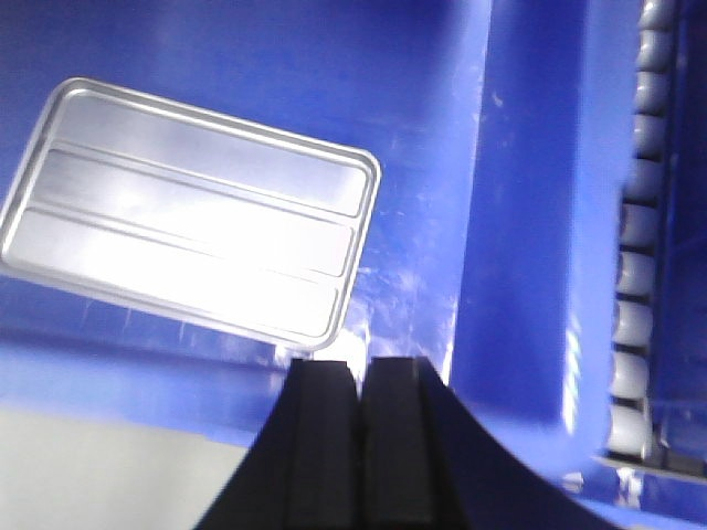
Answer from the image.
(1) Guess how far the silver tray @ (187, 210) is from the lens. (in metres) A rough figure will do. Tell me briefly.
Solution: Around 0.36 m.
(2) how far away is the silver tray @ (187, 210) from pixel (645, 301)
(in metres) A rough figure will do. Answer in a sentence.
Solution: The distance is about 0.29 m.
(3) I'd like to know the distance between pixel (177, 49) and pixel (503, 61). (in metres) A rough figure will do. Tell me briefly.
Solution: About 0.23 m.
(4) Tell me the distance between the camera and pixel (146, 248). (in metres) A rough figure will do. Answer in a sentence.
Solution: I'd say 0.36 m.
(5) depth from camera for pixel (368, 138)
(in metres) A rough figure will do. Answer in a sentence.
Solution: That's 0.37 m.
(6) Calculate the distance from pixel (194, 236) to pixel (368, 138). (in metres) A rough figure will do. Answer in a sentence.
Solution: That's roughly 0.14 m.
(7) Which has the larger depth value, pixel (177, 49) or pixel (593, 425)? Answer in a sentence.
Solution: It would be pixel (177, 49).
